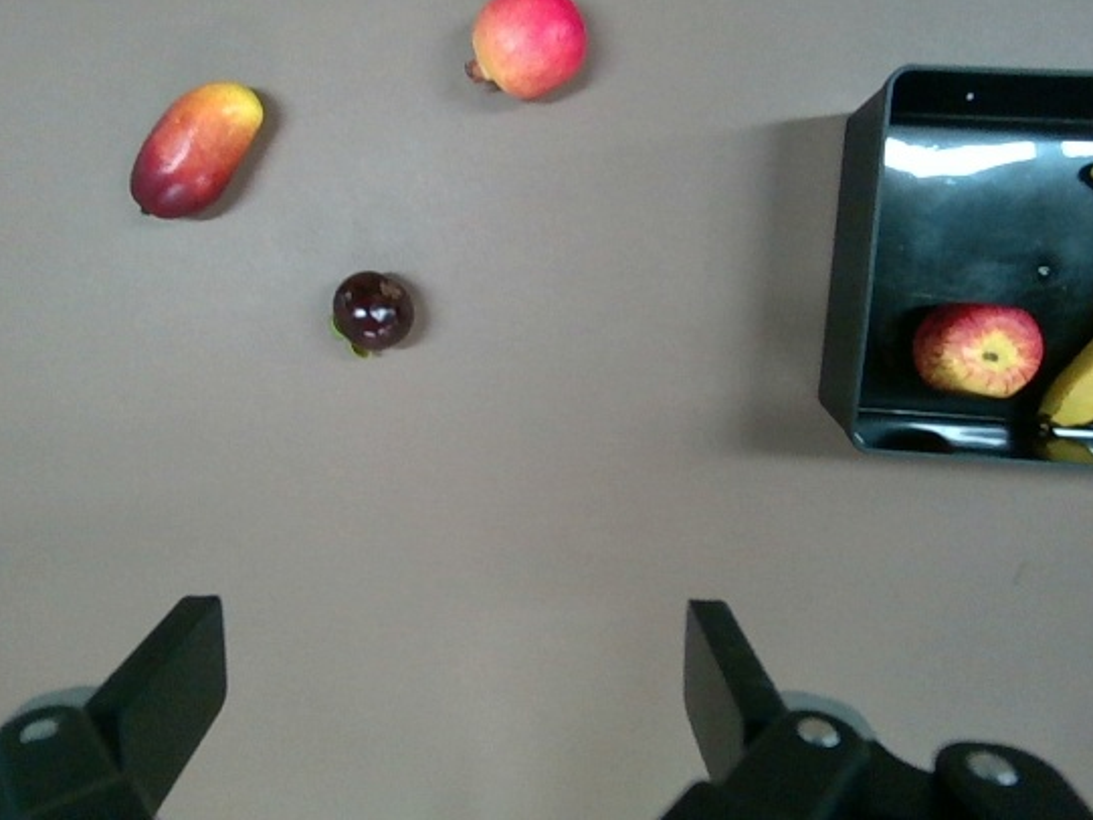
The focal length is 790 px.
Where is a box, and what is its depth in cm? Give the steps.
Position in the image: (970, 202)
Endpoints: (980, 456), (994, 69)
Size in the image = √((994 − 980)² + (456 − 69)²) = 387 px
Actual size ≈ 26.2 cm
Depth = focal length × actual size ÷ size in the image = 790 × 26.2 ÷ 387 = 53.5 cm
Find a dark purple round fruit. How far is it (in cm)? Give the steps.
Position in the image: (372, 314)
Endpoints: (346, 282), (399, 340)
Size in the image = √((399 − 346)² + (340 − 282)²) = 79 px
Actual size ≈ 5.8 cm
Depth = focal length × actual size ÷ size in the image = 790 × 5.8 ÷ 79 = 58.0 cm
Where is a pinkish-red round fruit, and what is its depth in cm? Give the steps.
Position in the image: (530, 31)
Endpoints: (476, 18), (583, 61)
Size in the image = √((583 − 476)² + (61 − 18)²) = 115 px
Actual size ≈ 7.9 cm
Depth = focal length × actual size ÷ size in the image = 790 × 7.9 ÷ 115 = 54.3 cm
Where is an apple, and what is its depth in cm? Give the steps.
Position in the image: (974, 350)
Endpoints: (978, 303), (978, 394)
Size in the image = 394 − 303 = 91 px
Actual size ≈ 6.1 cm
Depth = focal length × actual size ÷ size in the image = 790 × 6.1 ÷ 91 = 53.0 cm
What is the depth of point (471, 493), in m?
0.633
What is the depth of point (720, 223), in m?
0.590
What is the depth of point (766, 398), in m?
0.601
